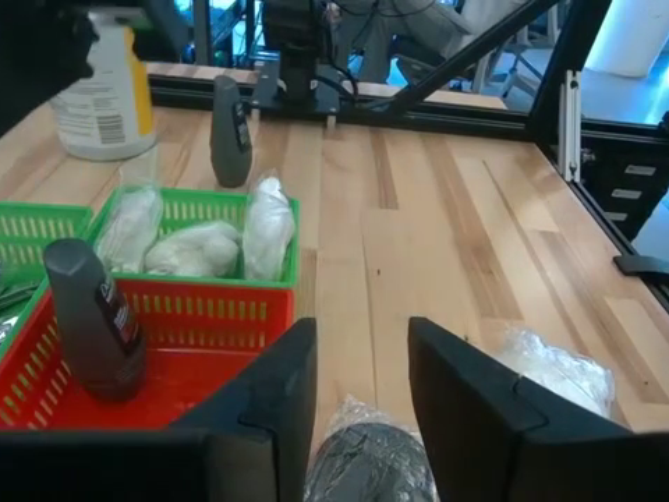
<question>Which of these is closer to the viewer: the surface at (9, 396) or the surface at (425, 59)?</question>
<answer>The surface at (9, 396).</answer>
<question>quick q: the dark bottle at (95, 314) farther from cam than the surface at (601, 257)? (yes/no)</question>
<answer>No.</answer>
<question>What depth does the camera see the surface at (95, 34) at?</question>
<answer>9.3 inches.</answer>
